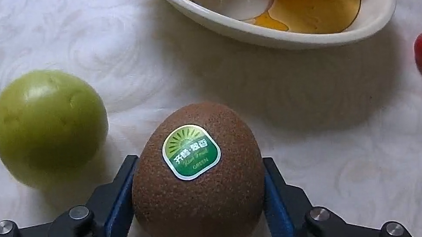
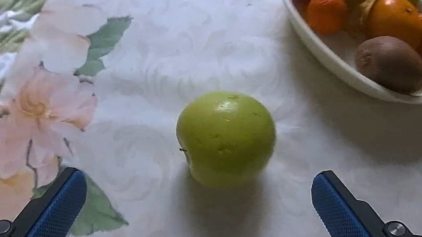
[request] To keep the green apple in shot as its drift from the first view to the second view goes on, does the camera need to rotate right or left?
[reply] right
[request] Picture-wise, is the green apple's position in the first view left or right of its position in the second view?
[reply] left
